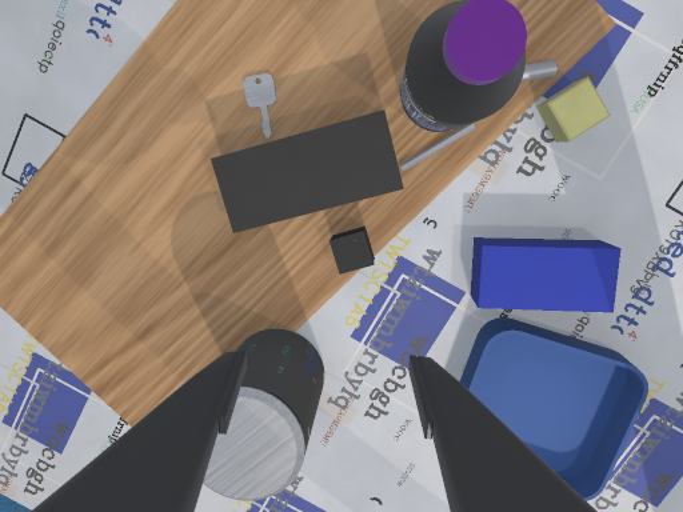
range to the key near (262, 96): 364mm
distance from camera to the block near (308, 172): 335mm
nearer of point (610, 142) and the can near (268, 418): The can near (268, 418)
the bottle near (470, 56) / the can near (268, 418) distance: 215mm
d(the cube near (352, 250), point (131, 311)): 188mm
which farther the bottle near (470, 56) vs point (330, 260): Point (330, 260)
